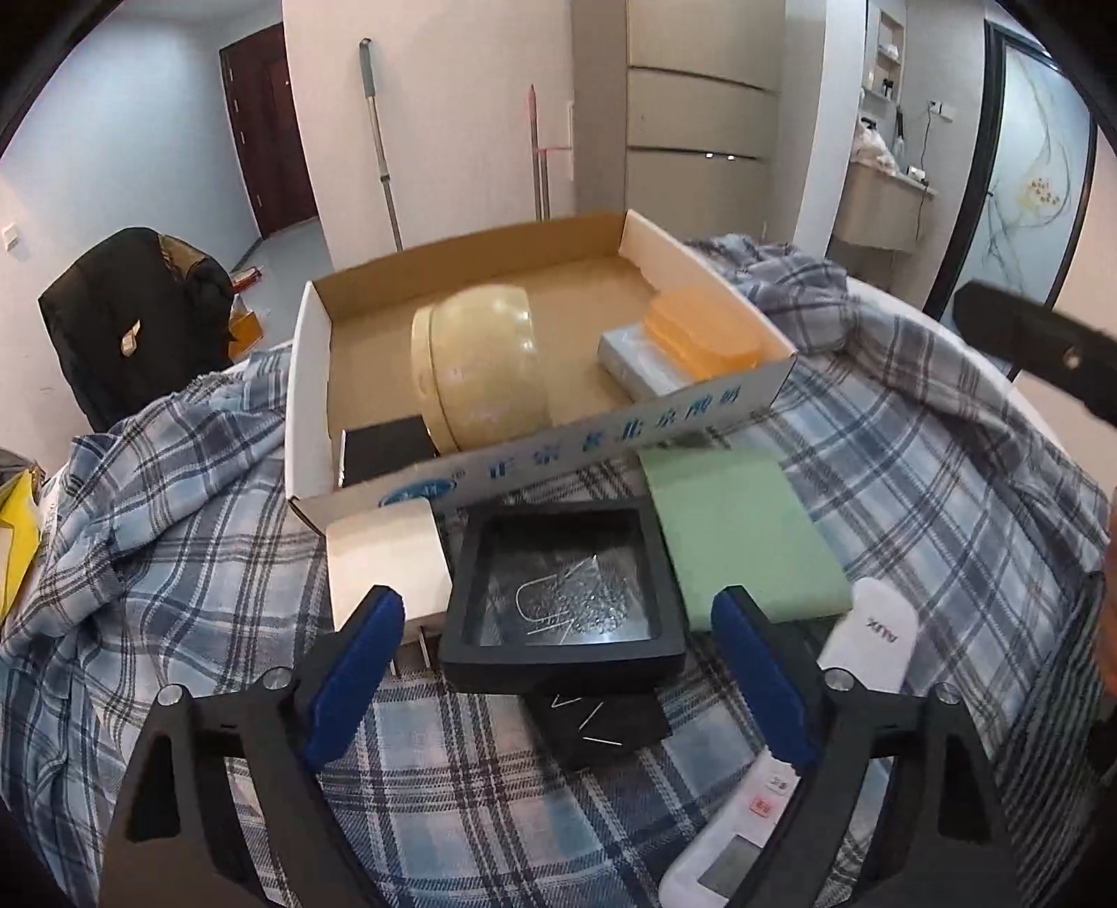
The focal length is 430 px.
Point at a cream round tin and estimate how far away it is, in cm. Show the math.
Position in the image: (482, 371)
Endpoints: (413, 379), (538, 355)
Apparent span = √((538 - 413)² + (379 - 355)²) = 127 px
True span ≈ 4.4 cm
Distance from the camera = focal length · true span / apparent span = 430 · 4.4 / 127 = 14.9 cm
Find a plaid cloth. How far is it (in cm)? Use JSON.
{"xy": [210, 559], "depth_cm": 16.1}
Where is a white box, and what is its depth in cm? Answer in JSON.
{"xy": [385, 559], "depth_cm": 14.1}
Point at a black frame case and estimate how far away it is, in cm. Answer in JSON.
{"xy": [566, 552], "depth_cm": 14.7}
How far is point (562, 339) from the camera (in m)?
0.244
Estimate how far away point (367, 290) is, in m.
0.252
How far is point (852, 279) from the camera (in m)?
0.352
